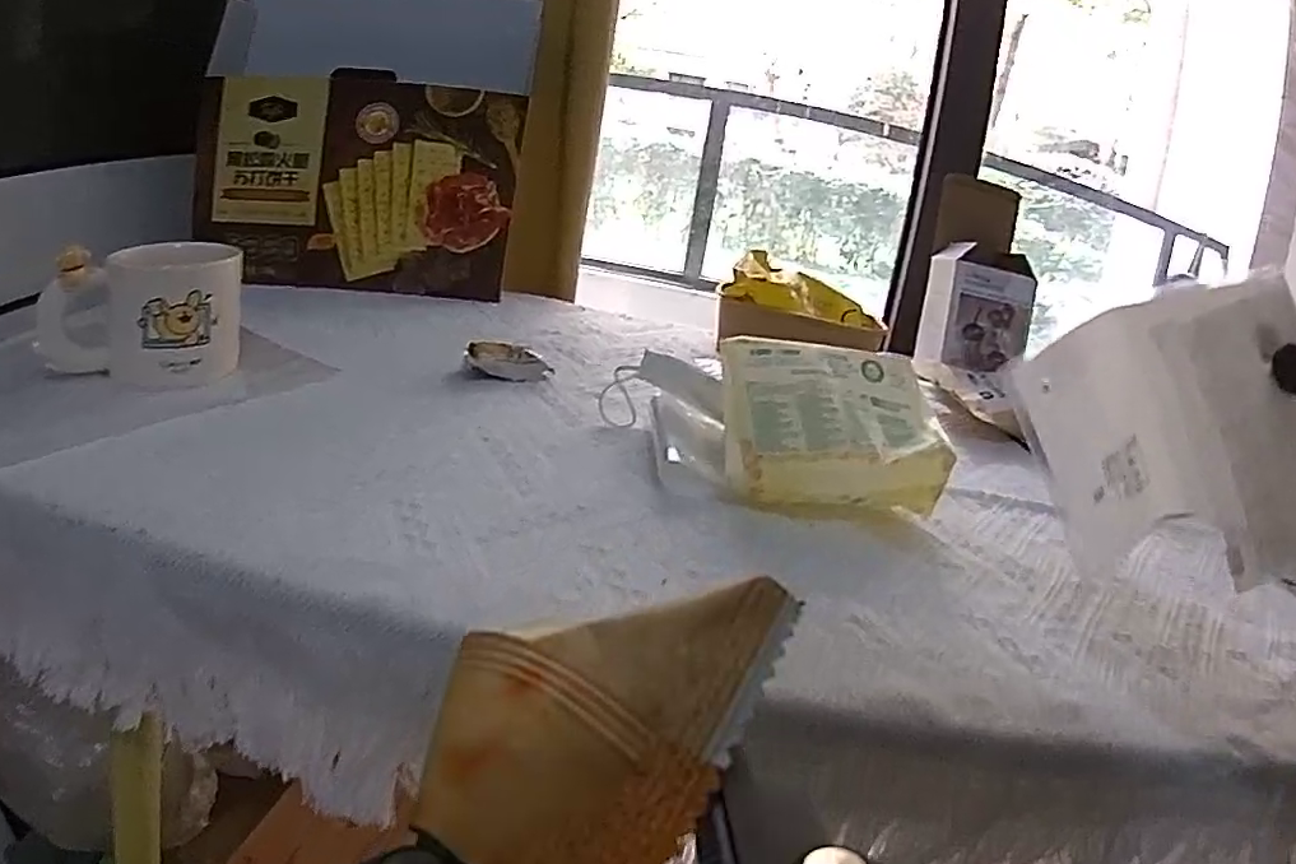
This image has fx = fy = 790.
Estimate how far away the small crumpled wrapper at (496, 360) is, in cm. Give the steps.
True span ≈ 6.3 cm
Opposite edges: (464, 356), (550, 367)
Apparent span = √((550 - 464)² + (367 - 356)²) = 87 px
Distance from the camera = focal length · true span / apparent span = 790 · 6.3 / 87 = 57.2 cm
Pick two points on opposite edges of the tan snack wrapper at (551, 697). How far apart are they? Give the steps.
True span ≈ 3.5 cm
Opposite edges: (459, 653), (717, 778)
Apparent span = √((717 - 459)² + (778 - 653)²) = 287 px
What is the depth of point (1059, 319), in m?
2.22
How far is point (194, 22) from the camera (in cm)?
67.8
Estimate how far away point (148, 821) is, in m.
0.51
